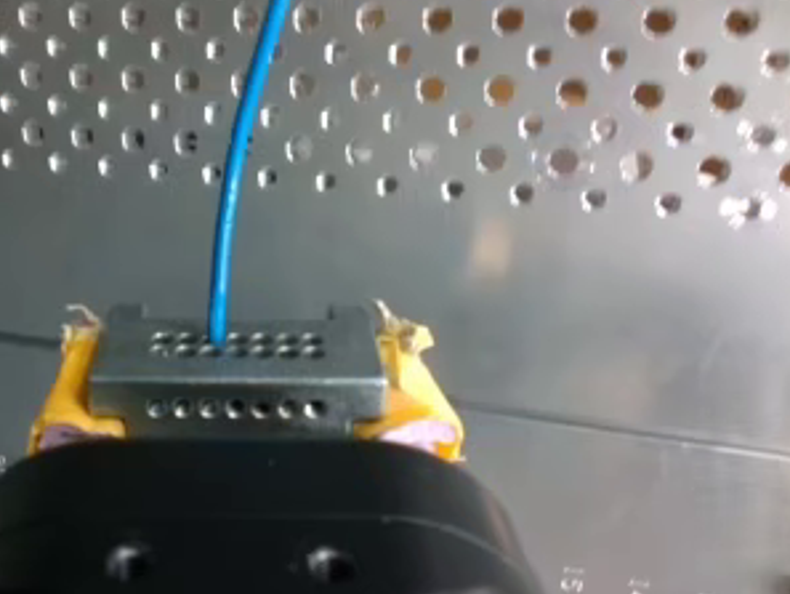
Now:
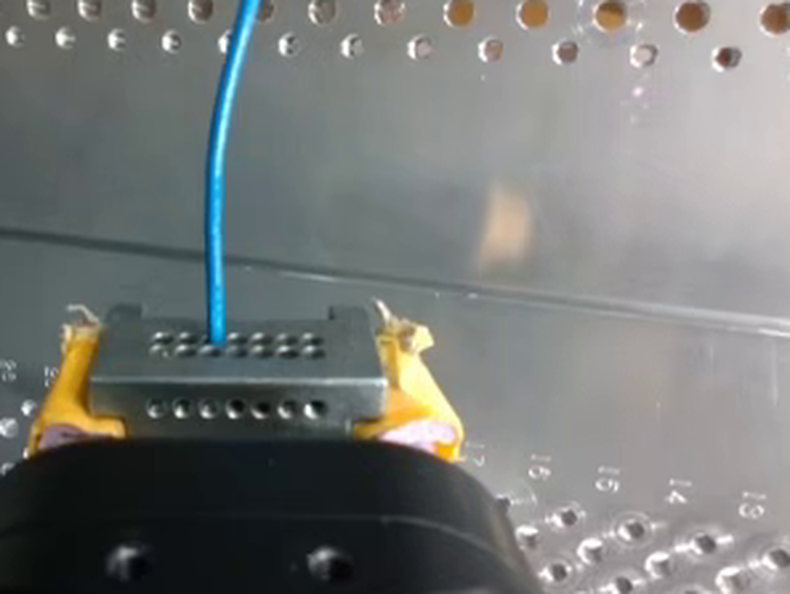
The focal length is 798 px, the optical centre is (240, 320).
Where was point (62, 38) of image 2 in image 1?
[55, 162]
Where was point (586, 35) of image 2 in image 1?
[541, 180]
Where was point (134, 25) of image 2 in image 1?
[123, 154]
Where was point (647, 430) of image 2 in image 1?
[603, 539]
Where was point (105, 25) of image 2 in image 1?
[96, 152]
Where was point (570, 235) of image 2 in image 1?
[529, 358]
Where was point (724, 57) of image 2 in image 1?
[666, 203]
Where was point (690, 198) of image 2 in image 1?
[637, 329]
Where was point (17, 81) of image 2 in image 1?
[12, 197]
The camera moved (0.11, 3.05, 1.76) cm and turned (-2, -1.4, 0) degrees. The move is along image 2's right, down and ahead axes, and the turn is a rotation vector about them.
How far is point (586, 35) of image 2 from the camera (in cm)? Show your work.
In image 1: (541, 180)
Lens distortion: small
Without the rotation = (541, 180) rotated by (2, 1.4, 0) degrees = (566, 150)
Shift in y = 150 - 35 = 115 px
Pixels from centre = 150 - 320 = -170 px
Depth = (focal length · move down - pixels from centre · move ahead) / shift = (798 · 3.05 - (-170) · 1.76) / 115 = (2433.9 - (-299.2)) / 115 = 2733.1 / 115 = 23.8 cm
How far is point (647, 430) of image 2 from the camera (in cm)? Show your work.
In image 1: (603, 539)
Lens distortion: small
Without the rotation = (603, 539) rotated by (2, 1.4, 0) degrees = (623, 512)
Shift in y = 512 - 430 = 82 px
Pixels from centre = 512 - 320 = 192 px
Depth = (focal length · move down - pixels from centre · move ahead) / shift = (798 · 3.05 - 192 · 1.76) / 82 = (2433.9 - 337.92) / 82 = 2095.98 / 82 = 25.6 cm
